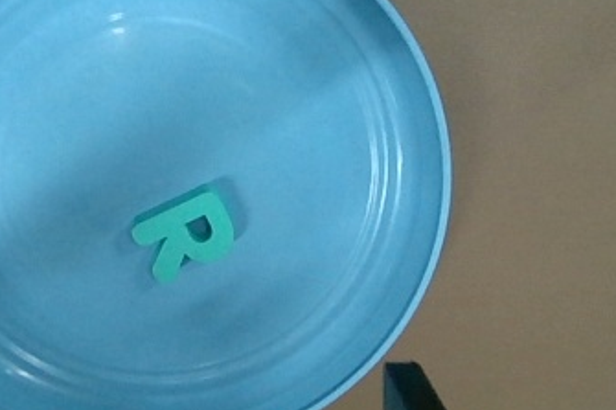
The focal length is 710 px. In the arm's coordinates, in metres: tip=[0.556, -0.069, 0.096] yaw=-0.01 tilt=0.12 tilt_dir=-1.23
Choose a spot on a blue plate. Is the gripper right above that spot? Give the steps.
Blue plate: pixel (151, 171)
Spot straight below the gripper: (178, 227)
Error right in the image: about -0.009 m
Error up in the image: about 0.018 m
Image right, in the arm's axes = (cos(yaw), sin(yaw)) = (cos(-0.01), sin(-0.01)) = (1.000, -0.010)
Image up, in the arm's axes = (-sin(yaw), cos(yaw)) = (0.010, 1.000)
Move = error right * image right + error up * image up = -0.009 * (1.000, -0.010) + 0.018 * (0.010, 1.000) = (-0.009, 0.018) m
Goal = tip + move = (0.556, -0.069) + (-0.009, 0.018) = (0.547, -0.051) m
Distance to move = sqrt((-0.009)^2 + 0.018^2) = 0.02012 m
Lined up (within 0.02 m)? 0.02012 >= 0.02, so no
